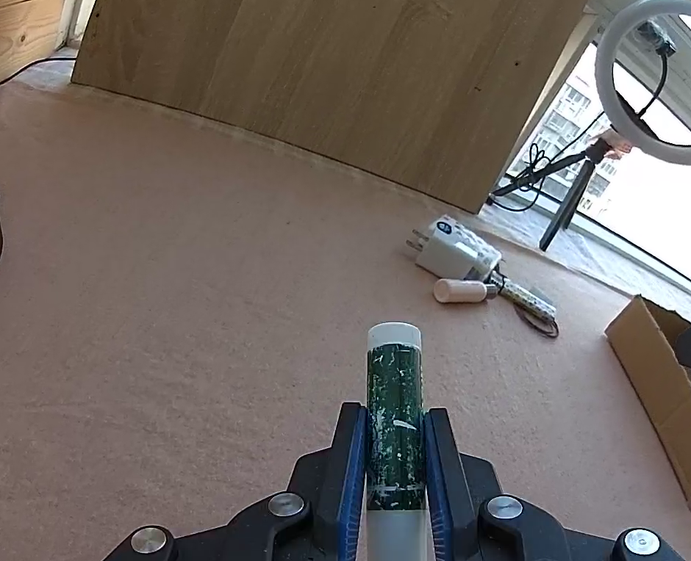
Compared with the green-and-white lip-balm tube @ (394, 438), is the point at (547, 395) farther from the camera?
Yes

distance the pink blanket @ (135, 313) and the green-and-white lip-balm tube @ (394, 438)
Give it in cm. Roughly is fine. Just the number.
19

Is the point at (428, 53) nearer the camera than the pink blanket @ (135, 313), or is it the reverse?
pink blanket @ (135, 313)

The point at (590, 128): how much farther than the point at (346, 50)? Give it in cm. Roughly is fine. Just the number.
11

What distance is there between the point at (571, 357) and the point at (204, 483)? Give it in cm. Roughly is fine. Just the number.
36

